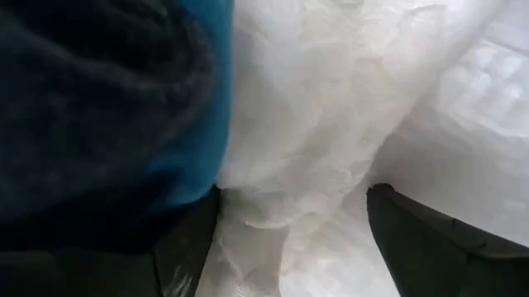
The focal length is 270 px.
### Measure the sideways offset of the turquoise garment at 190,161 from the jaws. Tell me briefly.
Probably 1.4 inches left.

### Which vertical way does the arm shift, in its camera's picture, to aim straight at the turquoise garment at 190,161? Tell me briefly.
Up, in the image.

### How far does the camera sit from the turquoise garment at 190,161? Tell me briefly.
The turquoise garment at 190,161 sits about 3.6 inches away.

